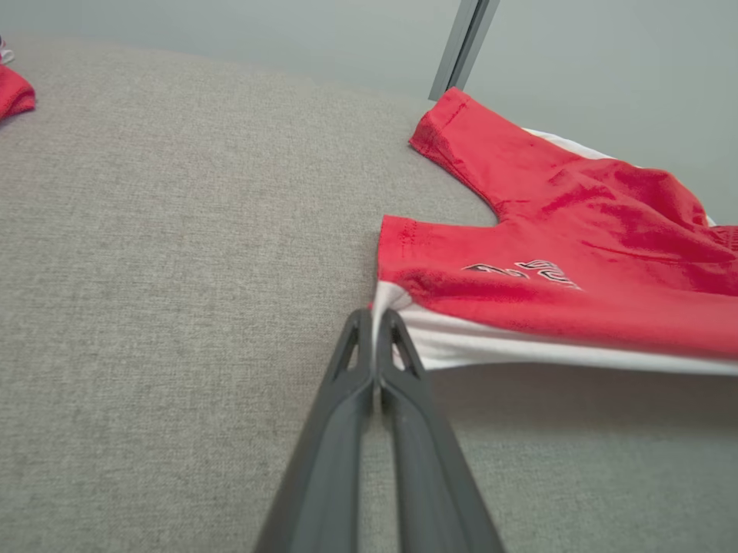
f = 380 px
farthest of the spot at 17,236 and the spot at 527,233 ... the spot at 527,233
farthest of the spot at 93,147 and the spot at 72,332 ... the spot at 93,147
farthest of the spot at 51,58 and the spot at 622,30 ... the spot at 622,30
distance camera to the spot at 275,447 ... 142 millimeters
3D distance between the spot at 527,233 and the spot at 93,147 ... 270 millimeters
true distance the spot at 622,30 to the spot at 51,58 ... 868 millimeters
